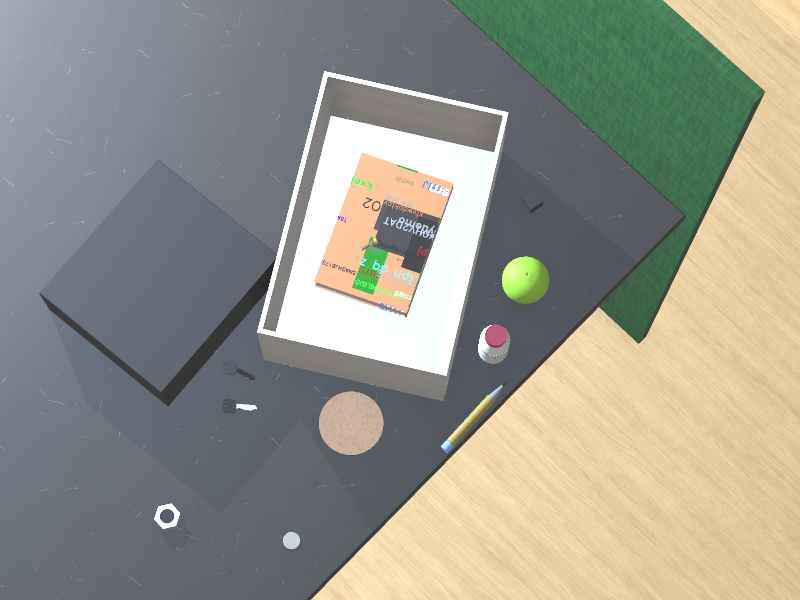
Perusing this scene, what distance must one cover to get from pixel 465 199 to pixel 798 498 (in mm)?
1122

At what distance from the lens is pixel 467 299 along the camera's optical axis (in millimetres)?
3160

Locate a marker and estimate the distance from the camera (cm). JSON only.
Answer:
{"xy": [471, 420], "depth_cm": 310.5}

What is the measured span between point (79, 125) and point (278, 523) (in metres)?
0.651

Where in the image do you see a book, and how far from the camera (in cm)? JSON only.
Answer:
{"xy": [398, 231], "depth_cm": 315.5}

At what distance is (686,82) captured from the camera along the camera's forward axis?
2884mm

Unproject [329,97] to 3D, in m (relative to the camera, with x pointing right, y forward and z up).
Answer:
(-0.100, 3.148, 0.287)

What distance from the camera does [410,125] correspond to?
3184 mm

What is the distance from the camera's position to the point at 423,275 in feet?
10.391

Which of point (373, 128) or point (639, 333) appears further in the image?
point (639, 333)

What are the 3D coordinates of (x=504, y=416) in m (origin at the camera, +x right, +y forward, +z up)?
(0.189, 4.020, -0.211)

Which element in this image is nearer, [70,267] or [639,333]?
[70,267]

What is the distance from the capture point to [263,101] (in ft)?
10.608

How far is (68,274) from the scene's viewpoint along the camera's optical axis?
3.069 m

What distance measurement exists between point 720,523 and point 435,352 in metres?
1.036

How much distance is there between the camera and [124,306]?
3058mm

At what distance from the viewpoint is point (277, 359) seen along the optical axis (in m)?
3.115

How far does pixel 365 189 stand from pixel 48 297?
47.4 centimetres
